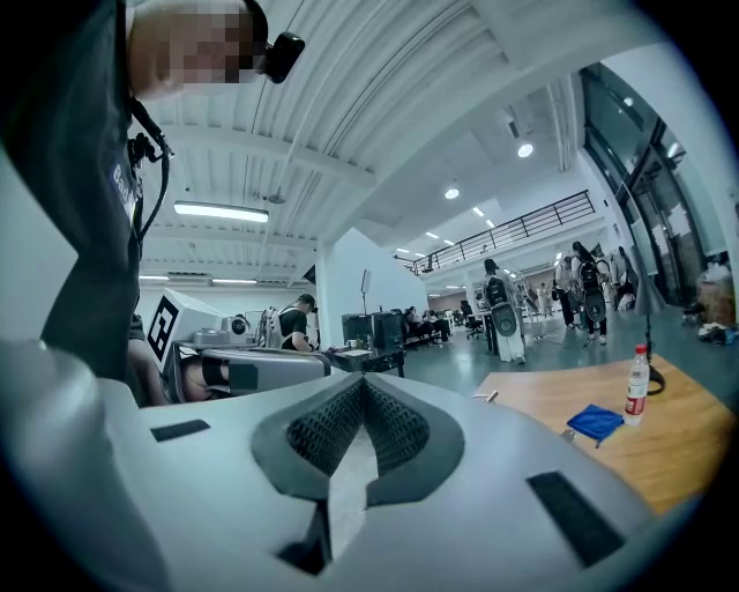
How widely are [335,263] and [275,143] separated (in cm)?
238.7

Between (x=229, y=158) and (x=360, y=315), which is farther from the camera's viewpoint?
(x=360, y=315)

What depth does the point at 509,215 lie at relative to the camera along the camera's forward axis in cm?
495.2

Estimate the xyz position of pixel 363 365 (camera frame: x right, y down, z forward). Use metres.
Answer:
(-0.036, 0.681, 1.500)

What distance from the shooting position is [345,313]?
337.2 centimetres

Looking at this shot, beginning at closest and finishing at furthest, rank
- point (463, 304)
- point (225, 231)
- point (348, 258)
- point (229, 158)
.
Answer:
point (229, 158) → point (225, 231) → point (348, 258) → point (463, 304)

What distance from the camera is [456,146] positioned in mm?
3657

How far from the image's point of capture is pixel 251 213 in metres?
1.814

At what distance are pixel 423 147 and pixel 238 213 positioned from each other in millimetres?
2179

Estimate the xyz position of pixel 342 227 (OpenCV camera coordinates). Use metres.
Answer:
(-0.396, -1.018, 2.677)

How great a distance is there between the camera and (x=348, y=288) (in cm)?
360.5

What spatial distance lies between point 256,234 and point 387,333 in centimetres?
342.1

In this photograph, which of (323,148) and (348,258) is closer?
(323,148)

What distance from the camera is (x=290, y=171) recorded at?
1.727 meters

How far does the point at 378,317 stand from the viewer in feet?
12.851

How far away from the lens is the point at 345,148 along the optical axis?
1541 millimetres

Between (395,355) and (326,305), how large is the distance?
177.5 centimetres

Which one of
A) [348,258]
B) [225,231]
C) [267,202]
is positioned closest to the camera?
[267,202]

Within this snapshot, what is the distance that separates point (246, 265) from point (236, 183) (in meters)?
3.074

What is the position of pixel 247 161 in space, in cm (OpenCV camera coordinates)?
(-129.2, -140.2, 140.0)

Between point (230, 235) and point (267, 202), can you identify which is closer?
point (267, 202)

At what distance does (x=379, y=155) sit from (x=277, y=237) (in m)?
2.392

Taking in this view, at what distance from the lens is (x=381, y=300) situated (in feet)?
14.354
